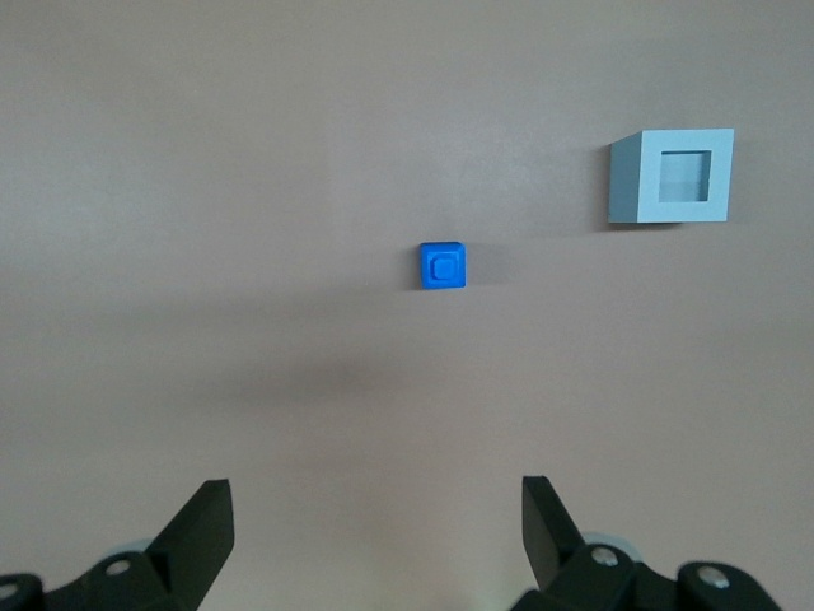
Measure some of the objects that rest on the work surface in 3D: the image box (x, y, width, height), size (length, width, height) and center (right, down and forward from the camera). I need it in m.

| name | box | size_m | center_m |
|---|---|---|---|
| light blue hollow cube | [608, 129, 126, 94] | [0.099, 0.090, 0.079] | [0.275, -0.136, 0.521] |
| small blue block | [420, 242, 46, 47] | [0.047, 0.044, 0.066] | [0.038, -0.046, 0.549] |

